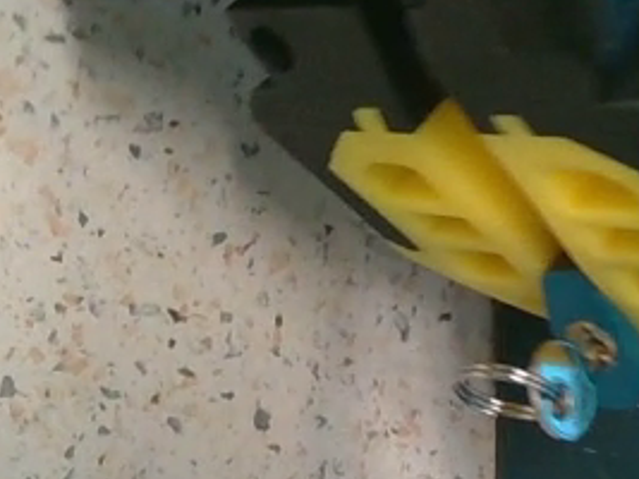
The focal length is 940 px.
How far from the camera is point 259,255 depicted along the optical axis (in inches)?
6.47

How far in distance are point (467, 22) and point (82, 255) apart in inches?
3.09

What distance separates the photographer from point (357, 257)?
6.98 inches

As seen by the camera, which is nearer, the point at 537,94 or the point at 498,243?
the point at 537,94

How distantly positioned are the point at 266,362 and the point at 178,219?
28mm

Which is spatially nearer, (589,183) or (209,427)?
(589,183)

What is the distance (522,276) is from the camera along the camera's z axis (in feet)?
0.443

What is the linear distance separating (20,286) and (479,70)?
7.8 cm

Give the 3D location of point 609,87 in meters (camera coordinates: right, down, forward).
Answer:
(0.027, -0.014, 0.085)

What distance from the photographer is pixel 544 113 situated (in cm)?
9.1

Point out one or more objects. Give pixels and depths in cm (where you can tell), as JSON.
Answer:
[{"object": "small silvery ring", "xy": [487, 386]}, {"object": "pale speckled tabletop", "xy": [58, 358], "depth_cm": 14.0}]

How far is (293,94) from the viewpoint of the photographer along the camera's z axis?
0.117 meters

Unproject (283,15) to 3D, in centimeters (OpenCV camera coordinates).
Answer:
(-0.3, -2.4, 10.7)

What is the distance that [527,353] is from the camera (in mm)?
188

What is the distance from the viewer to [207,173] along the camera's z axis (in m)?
0.160

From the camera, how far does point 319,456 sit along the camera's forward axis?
0.164 meters

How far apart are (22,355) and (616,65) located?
92 mm

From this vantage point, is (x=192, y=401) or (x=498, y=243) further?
(x=192, y=401)
